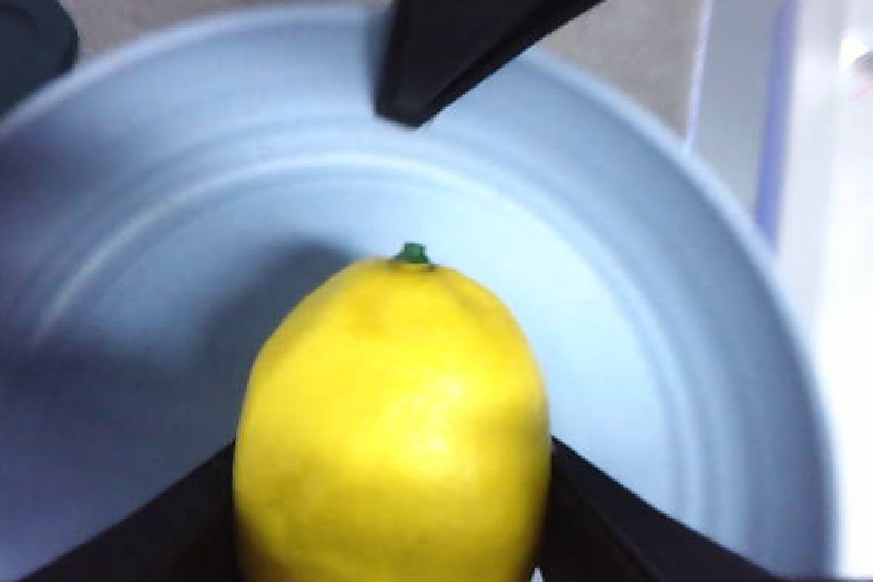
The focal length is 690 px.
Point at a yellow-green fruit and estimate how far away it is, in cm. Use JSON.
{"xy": [390, 482], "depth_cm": 8.9}
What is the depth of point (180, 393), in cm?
18.5
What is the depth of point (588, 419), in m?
0.189
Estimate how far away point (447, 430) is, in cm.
9.2
